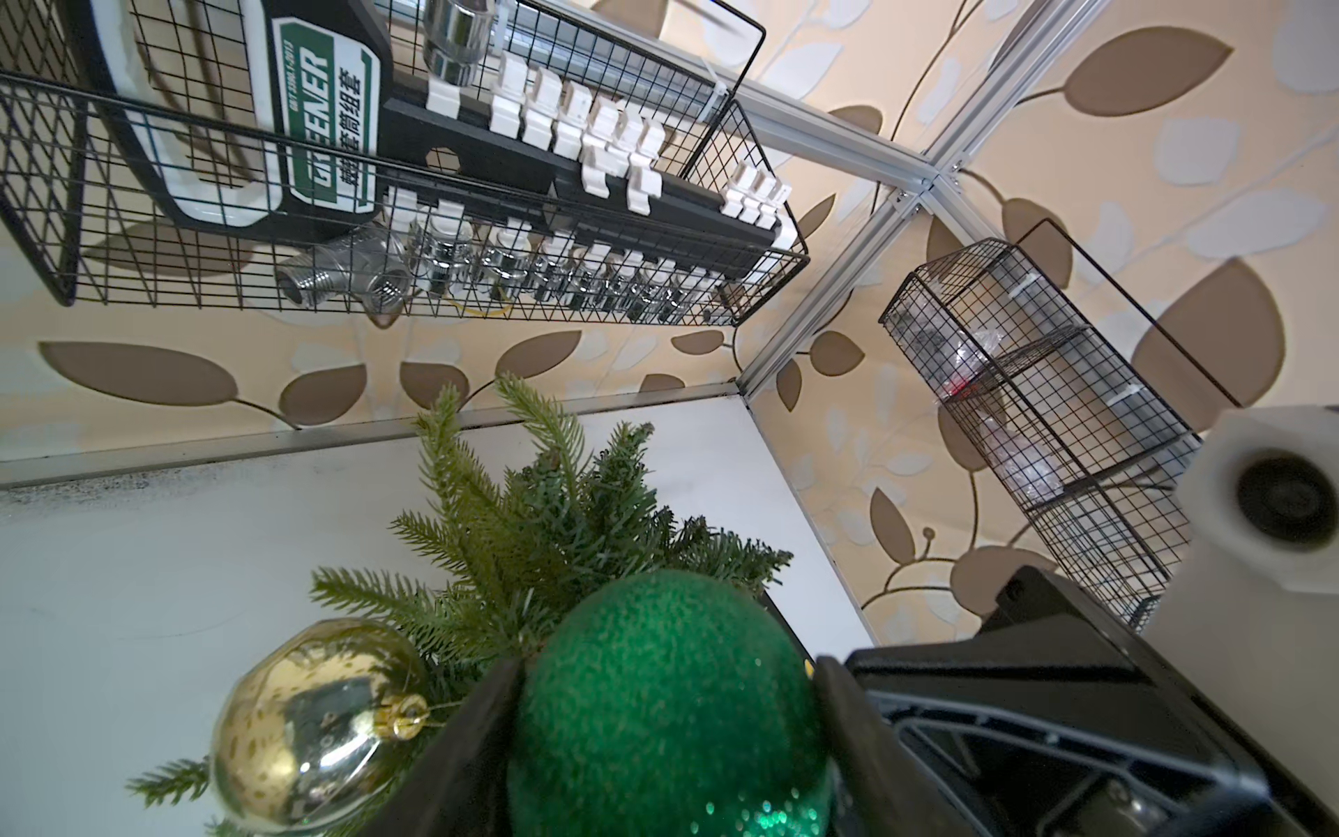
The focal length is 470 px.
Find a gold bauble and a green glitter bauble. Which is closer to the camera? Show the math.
Gold bauble: at (323, 713), depth: about 14.0 cm
Green glitter bauble: at (667, 716), depth: about 7.0 cm
Depths: 7.0 < 14.0
Answer: green glitter bauble
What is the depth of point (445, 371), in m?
0.539
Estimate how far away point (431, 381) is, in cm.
53.9
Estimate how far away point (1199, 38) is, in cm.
42.4
